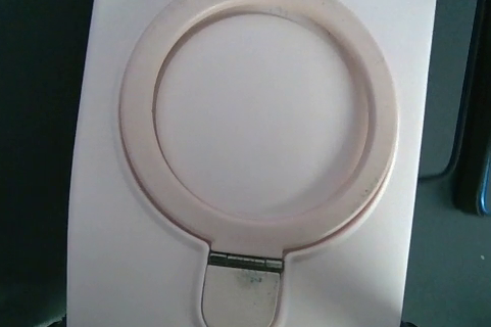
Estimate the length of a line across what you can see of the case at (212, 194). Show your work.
Real size ≈ 6.8 cm
Endpoints: (72, 180), (411, 216)
Size in pixels = √((411 − 72)² + (216 − 180)²) = 341 px
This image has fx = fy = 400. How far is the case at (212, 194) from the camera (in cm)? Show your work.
Distance from the camera = focal length × real size / size in pixels = 400 × 6.8 / 341 = 8.0 cm
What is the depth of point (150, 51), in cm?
7.6
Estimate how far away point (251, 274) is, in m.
0.079
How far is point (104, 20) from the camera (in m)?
0.077
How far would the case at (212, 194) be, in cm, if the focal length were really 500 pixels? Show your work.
Distance from the camera = focal length × real size / size in pixels = 500 × 6.8 / 341 = 10.0 cm
